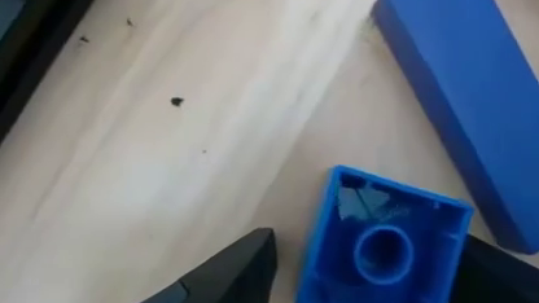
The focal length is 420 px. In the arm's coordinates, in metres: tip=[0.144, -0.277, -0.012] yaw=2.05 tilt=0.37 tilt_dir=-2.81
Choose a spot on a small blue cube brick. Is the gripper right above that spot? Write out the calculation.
Small blue cube brick: at (381, 255)
Going straight down, the gripper lands at: (355, 243)
Gap right in the image ≈ 0.003 m
Gap up in the image ≈ 0.000 m
Image right, in the arm's axes = (cos(yaw), sin(yaw)) = (cos(2.05), sin(2.05)) = (-0.461, 0.887)
Image up, in the arm's axes = (-sin(yaw), cos(yaw)) = (-0.887, -0.461)
Move = gap right × image right + gap up × image up = 0.003 × (-0.461, 0.887) + 0.000 × (-0.887, -0.461) = (-0.001, 0.003) m
Goal = tip + move = (0.144, -0.277) + (-0.001, 0.003) = (0.143, -0.274) m
Length of the move = √((-0.001)² + 0.003²) = 0.003 m
Lined up (within 0.02 m)? 0.003 < 0.02, so yes
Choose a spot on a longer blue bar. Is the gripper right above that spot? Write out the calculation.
Longer blue bar: at (489, 97)
Going straight down, the gripper lands at: (355, 243)
Gap right in the image ≈ 0.030 m
Gap up in the image ≈ 0.036 m
Image right, in the arm's axes = (cos(yaw), sin(yaw)) = (cos(2.05), sin(2.05)) = (-0.461, 0.887)
Image up, in the arm's axes = (-sin(yaw), cos(yaw)) = (-0.887, -0.461)
Move = gap right × image right + gap up × image up = 0.030 × (-0.461, 0.887) + 0.036 × (-0.887, -0.461) = (-0.046, 0.010) m
Goal = tip + move = (0.144, -0.277) + (-0.046, 0.010) = (0.098, -0.267) m
Length of the move = √((-0.046)² + 0.010²) = 0.047 m
Lined up (within 0.02 m)? 0.047 ≥ 0.02, so no
